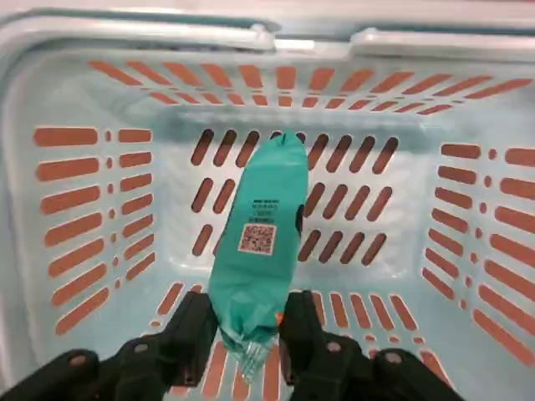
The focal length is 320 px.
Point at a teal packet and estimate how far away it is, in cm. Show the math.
Pixel: (255, 262)
Endpoints: (220, 244), (295, 264)
Size in pixels = √((295 − 220)² + (264 − 244)²) = 78 px
Real size ≈ 3.3 cm
Distance = focal length × real size / size in pixels = 320 × 3.3 / 78 = 13.5 cm
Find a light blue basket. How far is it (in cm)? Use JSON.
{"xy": [136, 120], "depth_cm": 26.1}
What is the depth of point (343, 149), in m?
0.306
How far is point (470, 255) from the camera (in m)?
0.240
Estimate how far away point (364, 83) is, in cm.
17.7
